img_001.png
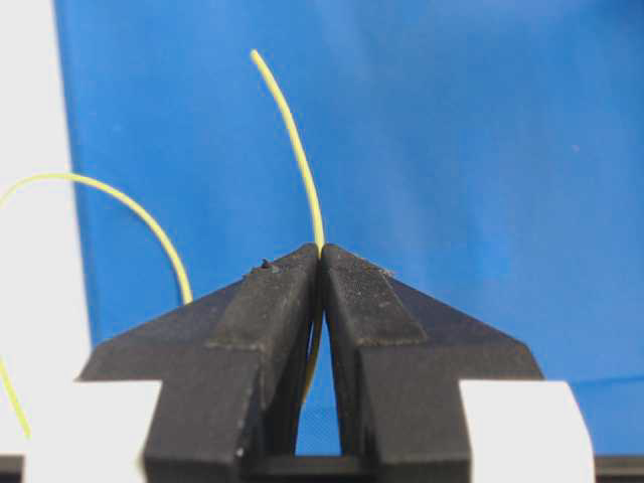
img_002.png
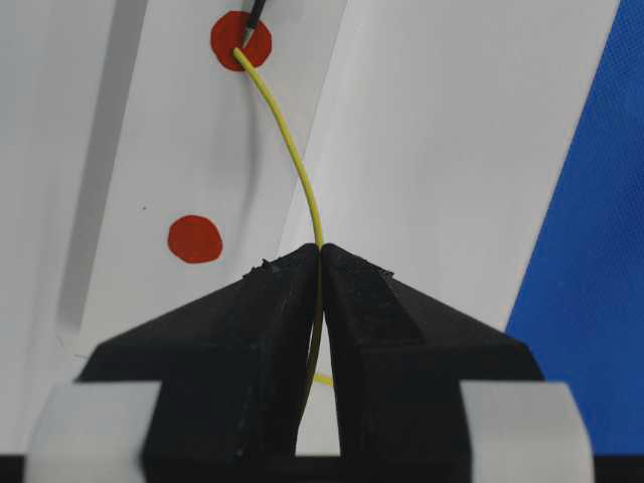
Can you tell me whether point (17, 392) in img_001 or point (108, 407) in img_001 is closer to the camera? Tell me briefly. Looks like point (108, 407) in img_001.
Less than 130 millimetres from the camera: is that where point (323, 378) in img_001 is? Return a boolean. False
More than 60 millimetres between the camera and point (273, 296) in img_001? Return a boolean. True
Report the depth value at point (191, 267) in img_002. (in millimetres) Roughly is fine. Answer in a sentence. The depth is 203 millimetres.
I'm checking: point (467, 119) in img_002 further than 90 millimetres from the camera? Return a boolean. True
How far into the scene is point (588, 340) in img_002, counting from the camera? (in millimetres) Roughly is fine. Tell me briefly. Looks like 243 millimetres.
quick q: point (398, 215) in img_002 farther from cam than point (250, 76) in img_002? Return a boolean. True
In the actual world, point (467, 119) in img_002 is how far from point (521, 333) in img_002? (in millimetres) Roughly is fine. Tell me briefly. roughly 85 millimetres
